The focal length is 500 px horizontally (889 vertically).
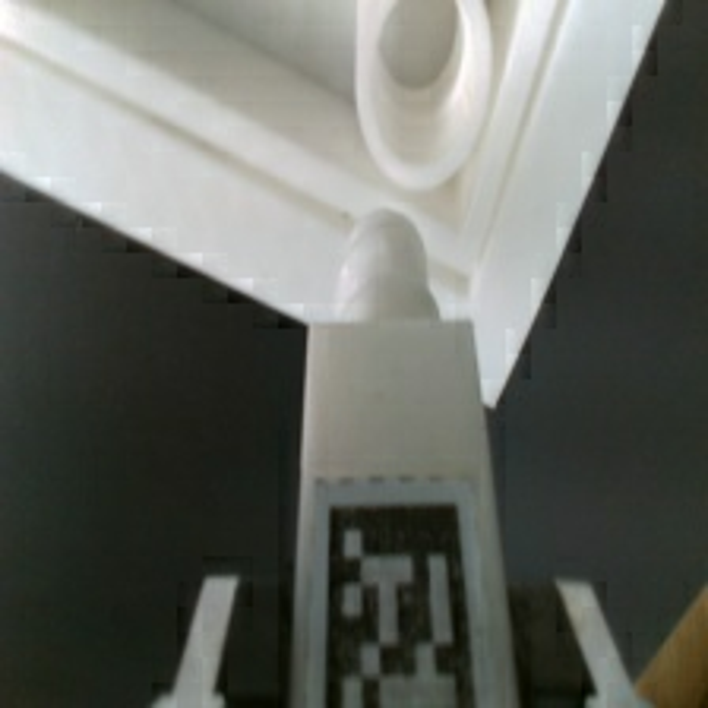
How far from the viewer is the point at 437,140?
0.130 m

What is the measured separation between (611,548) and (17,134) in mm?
237

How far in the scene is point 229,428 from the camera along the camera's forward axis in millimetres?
200

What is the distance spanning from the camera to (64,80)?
0.402 ft

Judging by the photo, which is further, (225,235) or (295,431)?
(295,431)

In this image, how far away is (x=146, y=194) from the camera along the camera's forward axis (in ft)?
0.438

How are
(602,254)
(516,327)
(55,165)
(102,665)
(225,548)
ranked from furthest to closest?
(102,665) > (225,548) > (602,254) > (516,327) > (55,165)

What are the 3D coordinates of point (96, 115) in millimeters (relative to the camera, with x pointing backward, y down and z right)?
(-126, -33, -66)

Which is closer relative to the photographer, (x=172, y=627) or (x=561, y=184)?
(x=561, y=184)

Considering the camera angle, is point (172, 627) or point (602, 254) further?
point (172, 627)

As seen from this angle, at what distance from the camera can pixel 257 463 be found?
20.7cm

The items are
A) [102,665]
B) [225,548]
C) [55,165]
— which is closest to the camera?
[55,165]

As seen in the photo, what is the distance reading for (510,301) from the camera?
0.483ft

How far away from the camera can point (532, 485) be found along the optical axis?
0.211m

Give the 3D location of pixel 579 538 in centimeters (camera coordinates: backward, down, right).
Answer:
(-22.3, 4.8, 9.8)

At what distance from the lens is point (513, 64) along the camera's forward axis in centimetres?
12.2

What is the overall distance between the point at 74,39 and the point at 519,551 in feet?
0.656

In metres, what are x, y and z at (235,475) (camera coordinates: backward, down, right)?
(-0.210, 0.030, -0.052)

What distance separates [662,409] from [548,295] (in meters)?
0.060

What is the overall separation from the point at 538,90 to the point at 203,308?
0.118 metres

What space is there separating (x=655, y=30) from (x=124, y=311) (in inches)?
7.05

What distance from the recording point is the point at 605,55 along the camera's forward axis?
4.75 inches

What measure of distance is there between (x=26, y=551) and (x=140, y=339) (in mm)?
98
